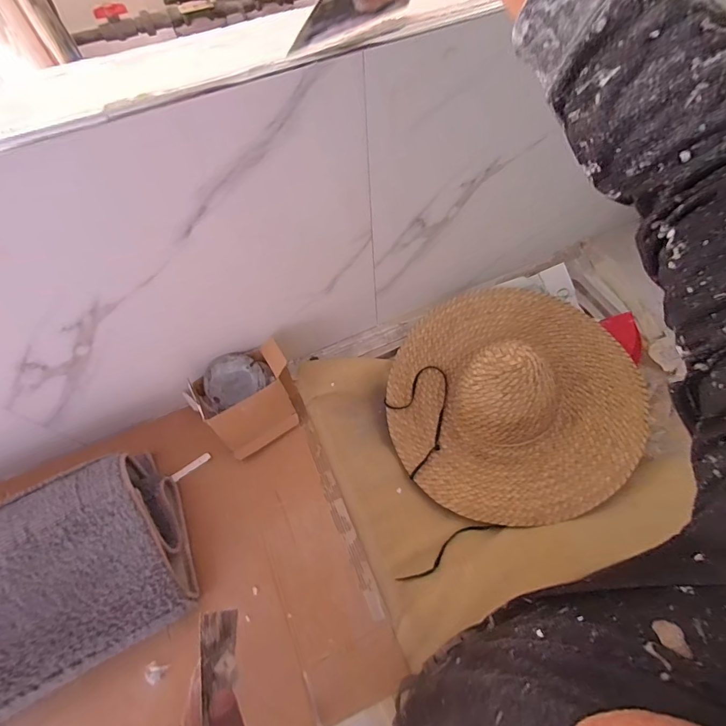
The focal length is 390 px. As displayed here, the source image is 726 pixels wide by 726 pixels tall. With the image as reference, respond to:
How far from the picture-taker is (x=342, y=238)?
610 mm

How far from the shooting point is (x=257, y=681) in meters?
0.54

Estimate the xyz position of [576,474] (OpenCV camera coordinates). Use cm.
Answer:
(34.5, 18.0, 62.8)

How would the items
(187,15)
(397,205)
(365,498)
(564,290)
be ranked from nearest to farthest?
1. (397,205)
2. (365,498)
3. (564,290)
4. (187,15)

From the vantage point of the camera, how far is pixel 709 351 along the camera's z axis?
0.19 m

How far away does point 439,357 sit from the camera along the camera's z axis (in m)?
0.81

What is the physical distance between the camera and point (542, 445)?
0.69 m

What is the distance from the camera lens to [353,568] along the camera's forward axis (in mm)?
602

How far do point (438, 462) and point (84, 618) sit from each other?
576 millimetres

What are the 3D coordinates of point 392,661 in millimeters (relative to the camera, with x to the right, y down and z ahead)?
(41, 415, 540)

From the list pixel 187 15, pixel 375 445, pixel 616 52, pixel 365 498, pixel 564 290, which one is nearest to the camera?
pixel 616 52

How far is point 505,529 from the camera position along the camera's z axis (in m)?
0.66

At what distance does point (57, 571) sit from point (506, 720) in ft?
2.00

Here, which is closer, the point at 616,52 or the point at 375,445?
the point at 616,52

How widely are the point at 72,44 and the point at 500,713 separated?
6.067 feet

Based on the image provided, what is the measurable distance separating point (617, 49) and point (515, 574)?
649mm

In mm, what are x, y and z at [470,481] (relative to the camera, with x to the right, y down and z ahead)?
(192, 214, 697)

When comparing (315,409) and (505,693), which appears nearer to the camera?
(505,693)

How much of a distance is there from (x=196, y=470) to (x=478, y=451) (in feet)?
1.69

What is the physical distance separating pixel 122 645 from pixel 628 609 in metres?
0.63

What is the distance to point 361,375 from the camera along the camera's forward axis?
2.543 ft

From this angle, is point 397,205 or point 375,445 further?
point 375,445

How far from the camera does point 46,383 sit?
0.59 meters
